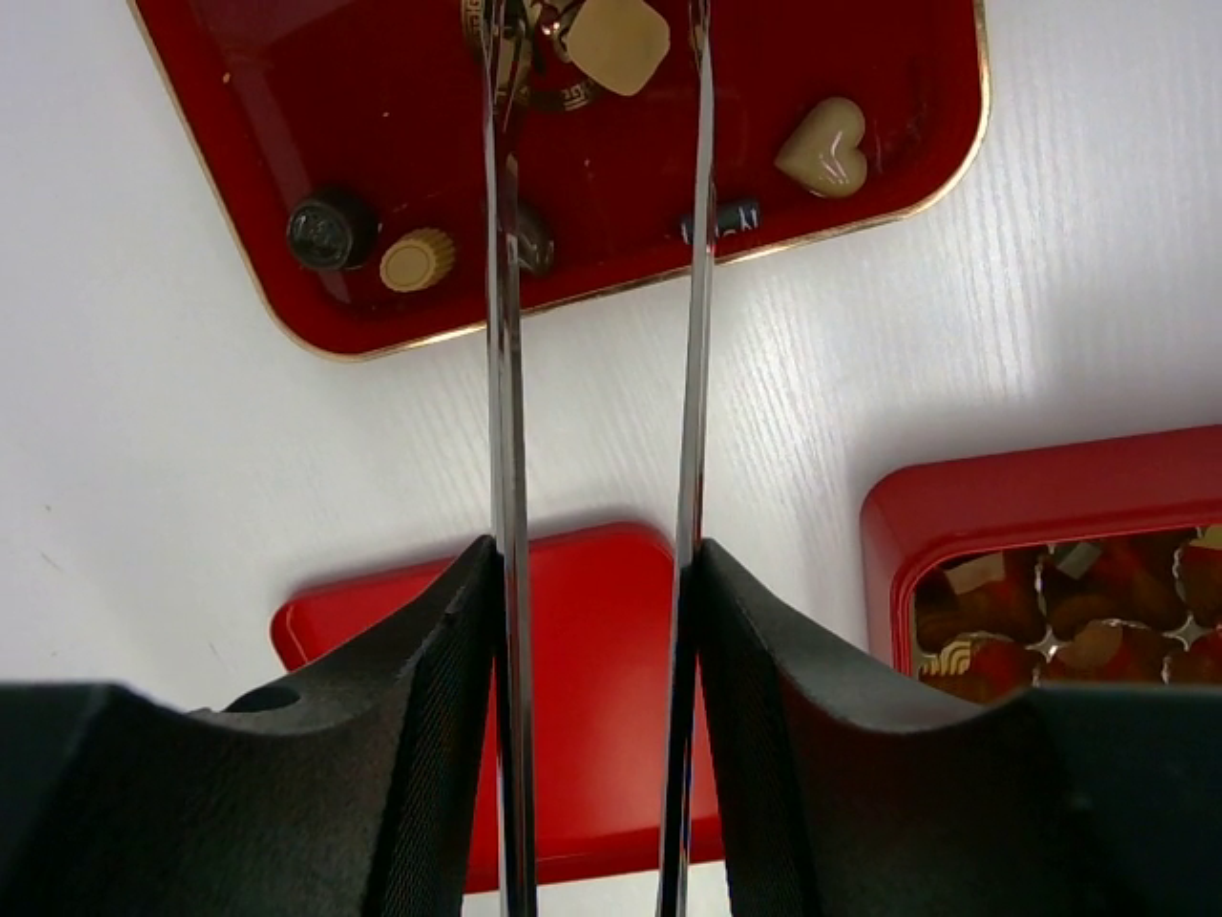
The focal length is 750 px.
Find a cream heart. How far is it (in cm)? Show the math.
Location: (821, 157)
Edge pixels: (802, 125), (865, 174)
Span in pixels = sqrt((865 - 802)^2 + (174 - 125)^2) = 80 px
True span ≈ 2.5 cm
Depth = focal length * true span / span in pixels = 750 * 2.5 / 80 = 23.4 cm
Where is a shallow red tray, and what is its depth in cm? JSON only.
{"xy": [308, 94], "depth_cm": 24.7}
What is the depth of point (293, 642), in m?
0.34
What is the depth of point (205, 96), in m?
0.24
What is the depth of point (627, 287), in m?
0.24
